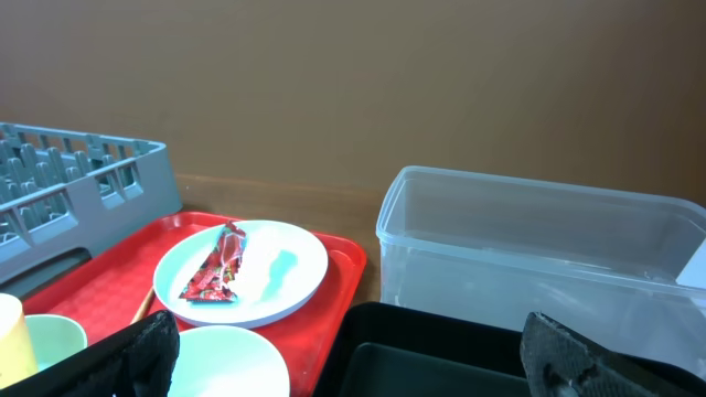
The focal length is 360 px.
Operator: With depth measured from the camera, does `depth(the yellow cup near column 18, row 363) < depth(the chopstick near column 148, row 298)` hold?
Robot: yes
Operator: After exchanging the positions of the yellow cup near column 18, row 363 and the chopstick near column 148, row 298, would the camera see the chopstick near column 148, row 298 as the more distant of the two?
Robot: no
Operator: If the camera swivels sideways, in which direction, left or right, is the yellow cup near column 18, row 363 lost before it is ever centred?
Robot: right
